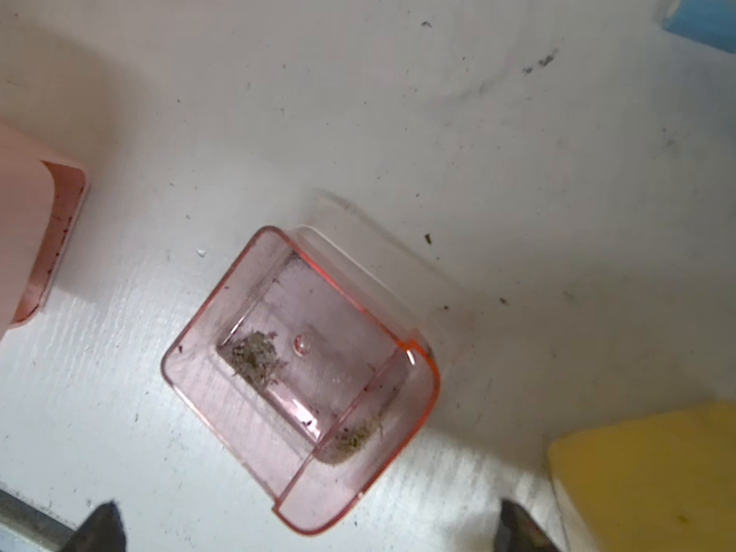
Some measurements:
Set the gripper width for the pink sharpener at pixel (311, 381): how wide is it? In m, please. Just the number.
0.073
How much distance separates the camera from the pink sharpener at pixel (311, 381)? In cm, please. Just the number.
16.2
